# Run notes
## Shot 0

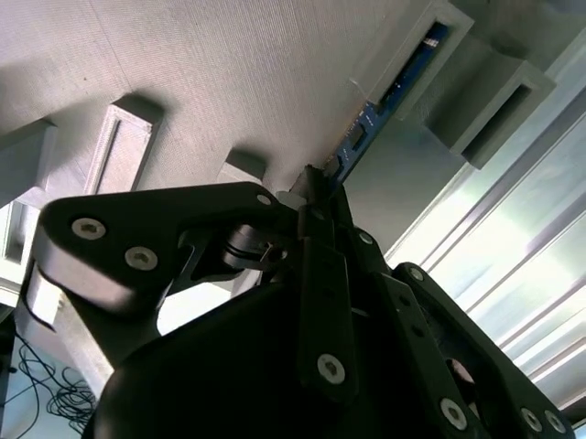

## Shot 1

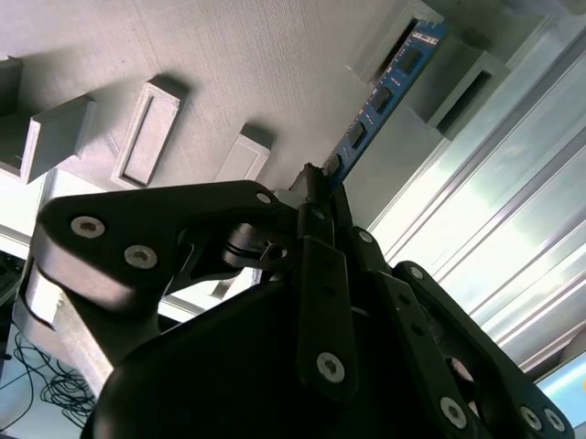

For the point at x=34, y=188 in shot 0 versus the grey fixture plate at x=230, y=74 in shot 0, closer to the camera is the grey fixture plate at x=230, y=74 in shot 0.
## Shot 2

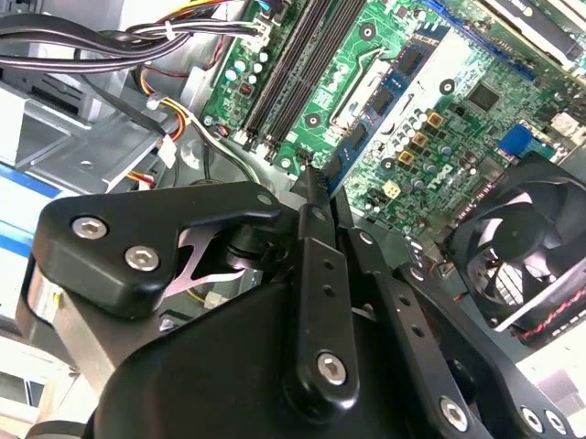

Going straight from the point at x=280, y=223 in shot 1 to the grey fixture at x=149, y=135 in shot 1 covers 0.10 meters.
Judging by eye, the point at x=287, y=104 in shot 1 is 0.18 meters from the camera.
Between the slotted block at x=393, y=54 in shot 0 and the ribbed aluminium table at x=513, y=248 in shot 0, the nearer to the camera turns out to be the slotted block.
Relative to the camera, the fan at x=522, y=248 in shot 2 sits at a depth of 0.22 meters.
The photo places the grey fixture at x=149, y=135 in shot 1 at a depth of 0.18 meters.
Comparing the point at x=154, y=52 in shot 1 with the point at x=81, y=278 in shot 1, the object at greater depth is the point at x=154, y=52 in shot 1.
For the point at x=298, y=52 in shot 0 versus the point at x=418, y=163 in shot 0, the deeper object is the point at x=418, y=163 in shot 0.
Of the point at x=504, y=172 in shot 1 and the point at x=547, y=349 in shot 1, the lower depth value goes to the point at x=504, y=172 in shot 1.
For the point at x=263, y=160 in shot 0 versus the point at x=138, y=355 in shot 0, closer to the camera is the point at x=138, y=355 in shot 0.
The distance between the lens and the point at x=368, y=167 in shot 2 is 0.31 meters.
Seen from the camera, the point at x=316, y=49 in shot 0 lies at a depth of 0.13 meters.
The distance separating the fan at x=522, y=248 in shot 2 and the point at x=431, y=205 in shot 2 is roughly 0.11 meters.
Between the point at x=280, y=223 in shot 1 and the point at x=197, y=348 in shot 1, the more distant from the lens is the point at x=280, y=223 in shot 1.
